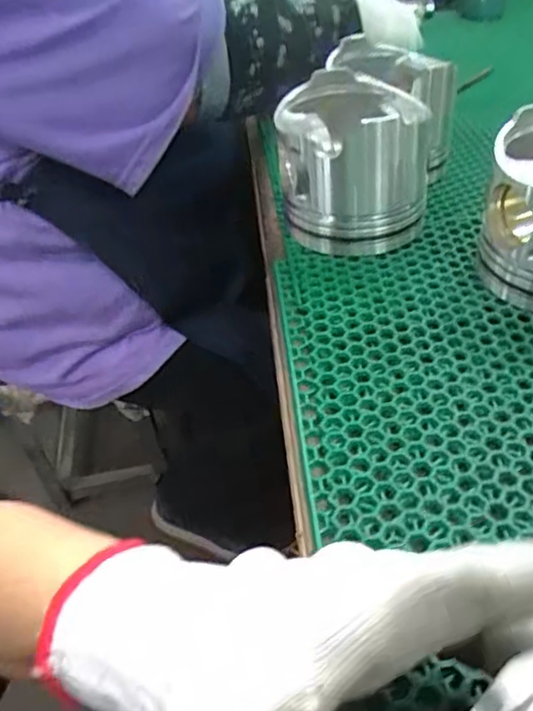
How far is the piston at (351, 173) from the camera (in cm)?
46.7
